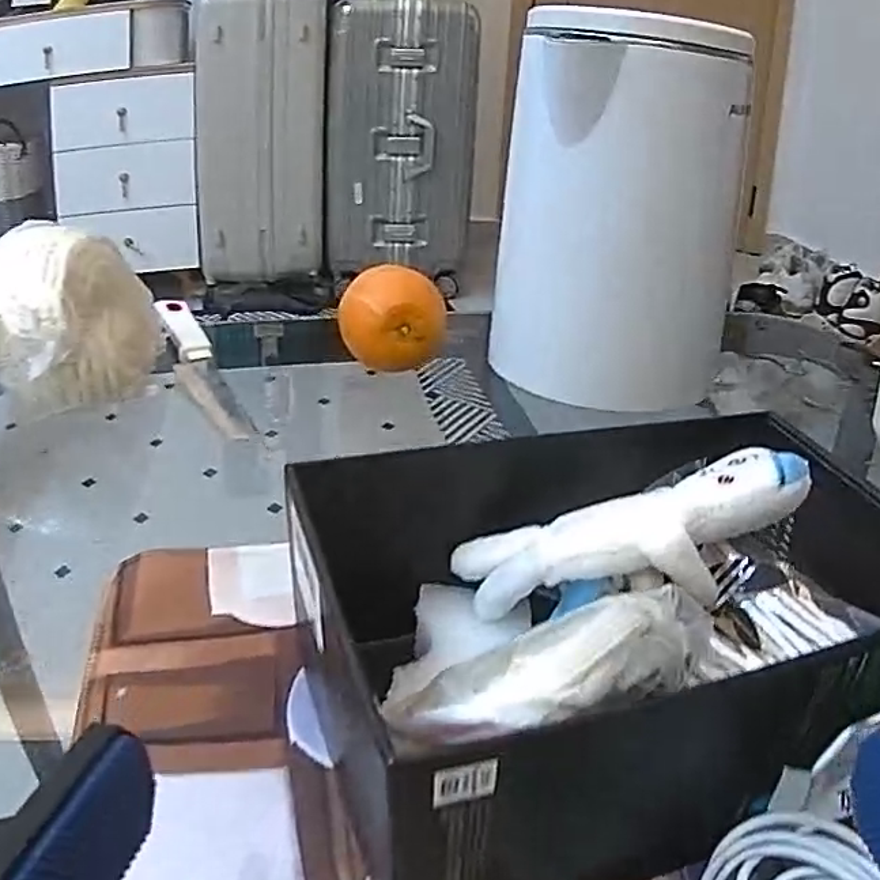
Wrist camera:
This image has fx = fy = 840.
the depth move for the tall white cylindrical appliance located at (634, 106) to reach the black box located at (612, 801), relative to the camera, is closer
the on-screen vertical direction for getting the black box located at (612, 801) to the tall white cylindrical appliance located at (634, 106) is up
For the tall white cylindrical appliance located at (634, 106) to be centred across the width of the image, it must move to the left.
